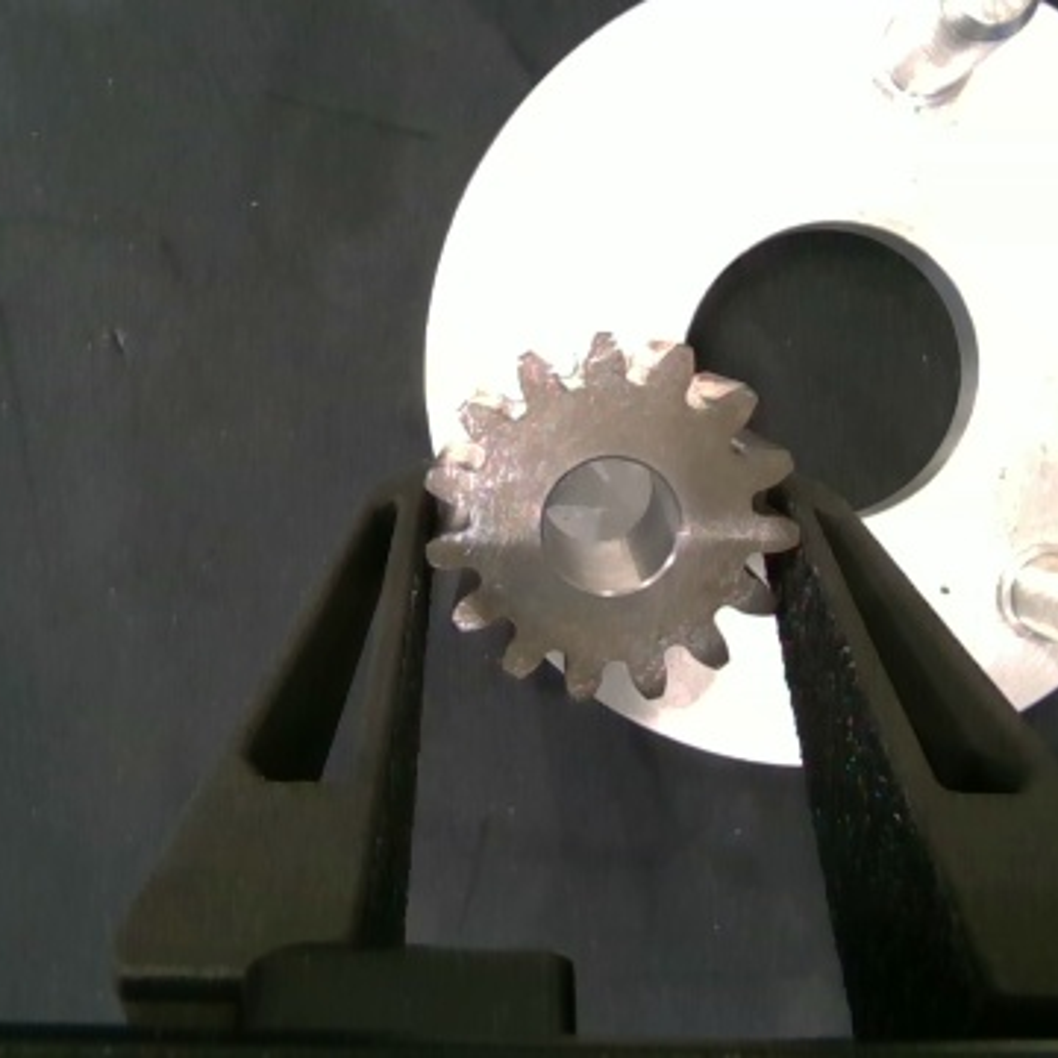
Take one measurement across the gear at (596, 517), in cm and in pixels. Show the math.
Physical size: about 3.8 cm
Opposite edges: (448, 517), (783, 517)
Apparent size = 783 - 448 = 335 px
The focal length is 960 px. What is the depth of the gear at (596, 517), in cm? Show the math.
Distance = focal length * physical size / apparent size = 960 * 3.8 / 335 = 10.9 cm
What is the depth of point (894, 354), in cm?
16.6
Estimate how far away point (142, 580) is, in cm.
17.2
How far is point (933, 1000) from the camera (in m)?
0.070
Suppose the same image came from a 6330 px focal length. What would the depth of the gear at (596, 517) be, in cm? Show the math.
Distance = focal length * physical size / apparent size = 6330 * 3.8 / 335 = 71.8 cm
